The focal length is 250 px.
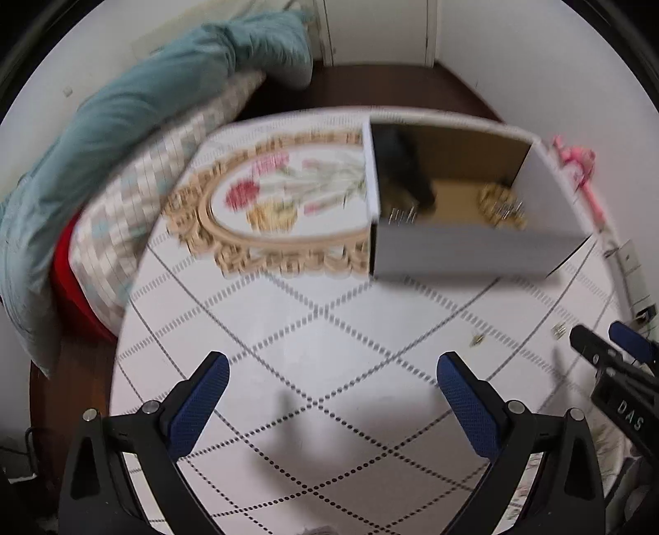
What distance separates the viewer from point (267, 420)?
15.6 centimetres

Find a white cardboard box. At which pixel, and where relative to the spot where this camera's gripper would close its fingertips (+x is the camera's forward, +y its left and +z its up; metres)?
(473,251), offset (0.020, -0.096, 0.054)

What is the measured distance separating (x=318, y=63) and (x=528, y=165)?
2155mm

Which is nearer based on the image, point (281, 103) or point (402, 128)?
point (402, 128)

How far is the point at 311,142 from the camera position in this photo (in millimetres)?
284

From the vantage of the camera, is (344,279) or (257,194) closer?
(344,279)

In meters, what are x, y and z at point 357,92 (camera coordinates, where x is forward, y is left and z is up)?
(1.206, -0.153, 1.123)

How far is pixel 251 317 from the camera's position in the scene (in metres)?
0.19

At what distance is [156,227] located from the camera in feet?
0.83

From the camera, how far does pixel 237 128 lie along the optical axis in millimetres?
331

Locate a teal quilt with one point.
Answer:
[144, 103]

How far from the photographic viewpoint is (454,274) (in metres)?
0.18

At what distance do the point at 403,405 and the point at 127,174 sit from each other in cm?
46.3

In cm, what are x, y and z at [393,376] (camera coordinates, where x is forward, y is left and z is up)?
(16.2, -4.3, -6.7)

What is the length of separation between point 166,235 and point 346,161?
22.4cm

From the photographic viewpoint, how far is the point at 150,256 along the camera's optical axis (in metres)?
0.23

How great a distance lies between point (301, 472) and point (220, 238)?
0.22 m

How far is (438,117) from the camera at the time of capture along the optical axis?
11.57 inches

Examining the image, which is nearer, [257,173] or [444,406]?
[444,406]
